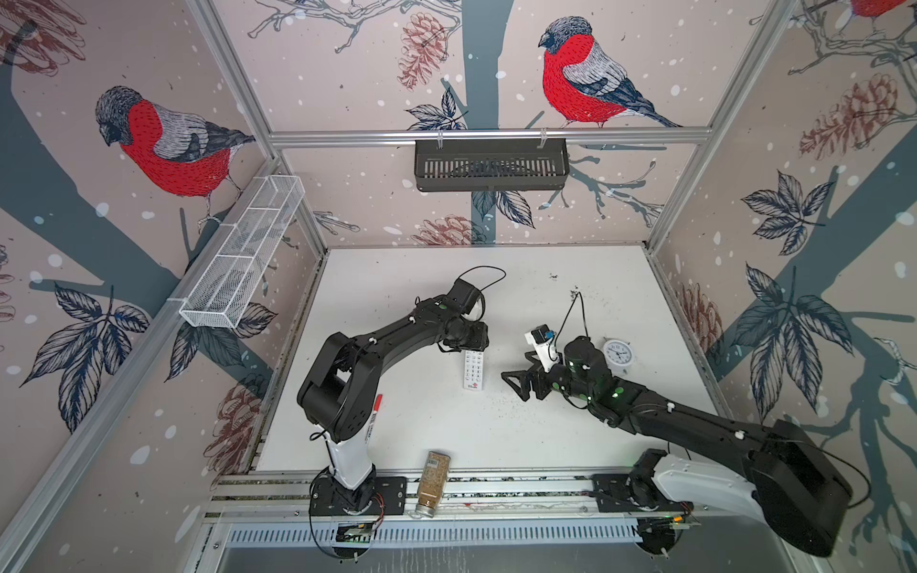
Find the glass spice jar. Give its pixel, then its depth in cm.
(433, 479), 72.8 cm
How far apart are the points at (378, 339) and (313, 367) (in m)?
0.099
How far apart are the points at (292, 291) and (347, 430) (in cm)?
83.6
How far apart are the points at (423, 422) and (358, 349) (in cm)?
43.1
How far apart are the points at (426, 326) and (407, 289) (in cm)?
55.2
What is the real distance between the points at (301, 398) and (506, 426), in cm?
51.5
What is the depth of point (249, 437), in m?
0.889
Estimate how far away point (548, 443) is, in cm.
82.2
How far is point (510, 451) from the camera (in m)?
0.814
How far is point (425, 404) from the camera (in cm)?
88.4
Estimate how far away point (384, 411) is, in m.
0.876
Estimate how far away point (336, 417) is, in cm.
47.0
